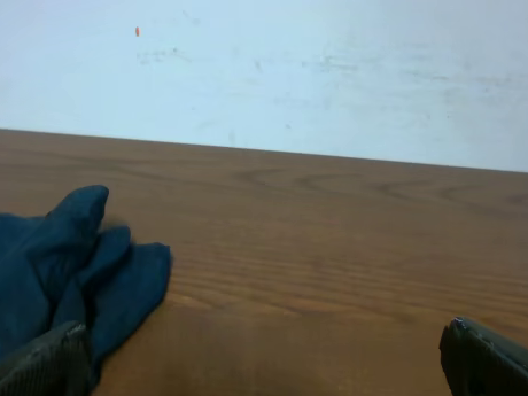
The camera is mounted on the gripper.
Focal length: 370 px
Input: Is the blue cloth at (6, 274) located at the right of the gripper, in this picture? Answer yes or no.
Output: No.
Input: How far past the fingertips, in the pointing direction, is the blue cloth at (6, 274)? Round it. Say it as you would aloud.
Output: Thirteen centimetres.
